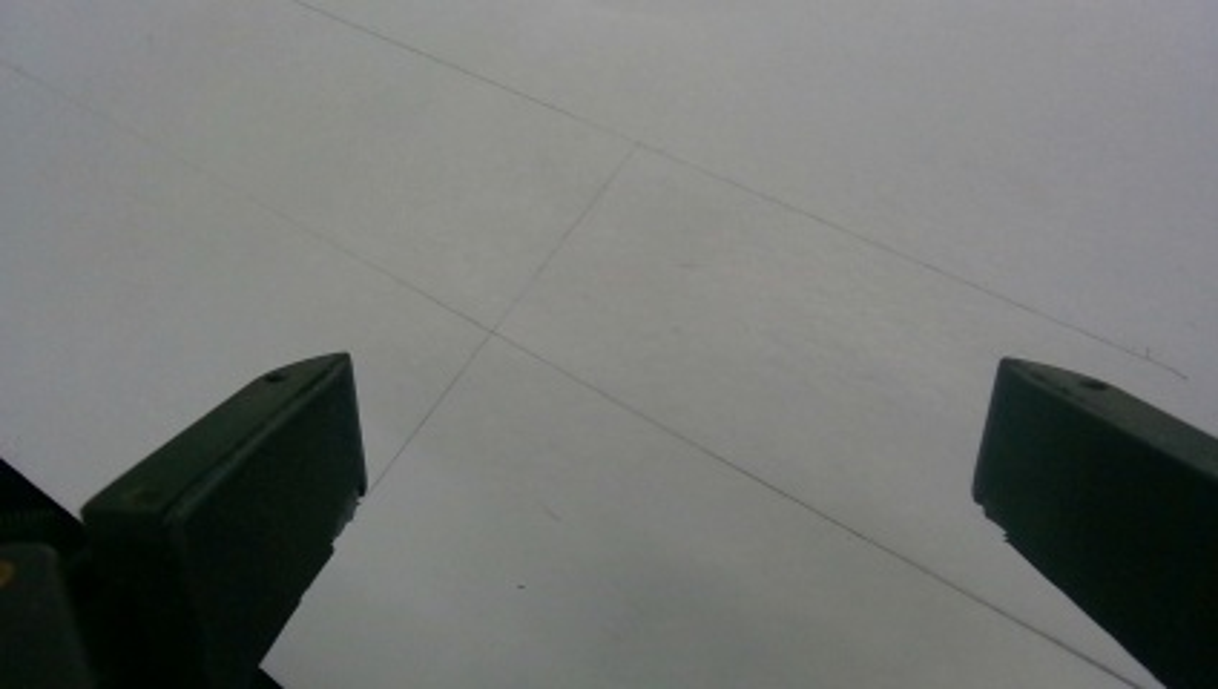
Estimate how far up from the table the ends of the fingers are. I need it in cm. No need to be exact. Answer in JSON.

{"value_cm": 7}

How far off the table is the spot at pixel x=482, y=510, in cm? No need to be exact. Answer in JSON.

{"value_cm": 0}

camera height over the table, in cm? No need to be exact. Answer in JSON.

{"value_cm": 18}

